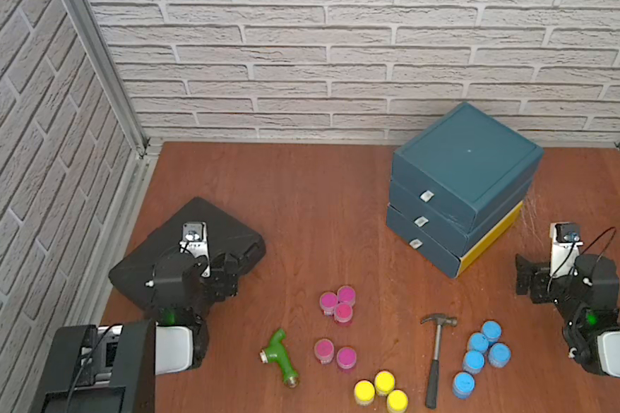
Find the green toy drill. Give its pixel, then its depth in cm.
(275, 352), 88.8 cm
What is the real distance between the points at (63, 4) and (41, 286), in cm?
51.9
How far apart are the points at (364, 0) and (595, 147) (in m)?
0.673
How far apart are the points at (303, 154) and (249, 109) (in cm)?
16.4
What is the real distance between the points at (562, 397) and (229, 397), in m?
0.564
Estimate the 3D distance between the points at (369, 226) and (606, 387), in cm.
52.4
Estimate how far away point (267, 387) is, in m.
0.870
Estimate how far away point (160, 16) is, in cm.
100.9
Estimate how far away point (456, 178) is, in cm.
86.6
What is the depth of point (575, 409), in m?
0.850
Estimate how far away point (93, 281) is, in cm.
104.8
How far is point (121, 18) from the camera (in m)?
1.013
